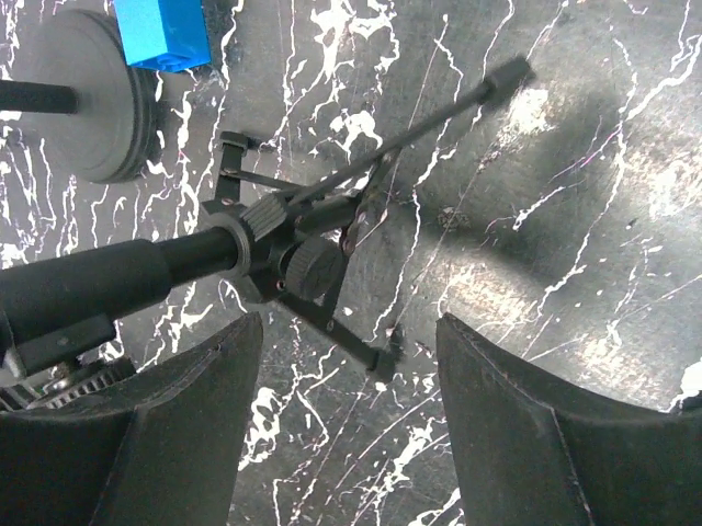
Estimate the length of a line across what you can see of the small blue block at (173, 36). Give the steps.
Actual size ≈ 4.4 cm
Edge pixels: (121, 36), (206, 36)
Apparent size = 206 − 121 = 85 px
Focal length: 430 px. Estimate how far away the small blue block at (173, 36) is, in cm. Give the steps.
Distance from the camera = focal length × actual size ÷ apparent size = 430 × 4.4 ÷ 85 = 22.3 cm
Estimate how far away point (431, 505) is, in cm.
26.1
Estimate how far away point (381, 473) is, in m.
0.272
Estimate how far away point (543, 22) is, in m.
0.173
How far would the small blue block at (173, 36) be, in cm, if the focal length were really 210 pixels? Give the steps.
Distance from the camera = focal length × actual size ÷ apparent size = 210 × 4.4 ÷ 85 = 10.9 cm
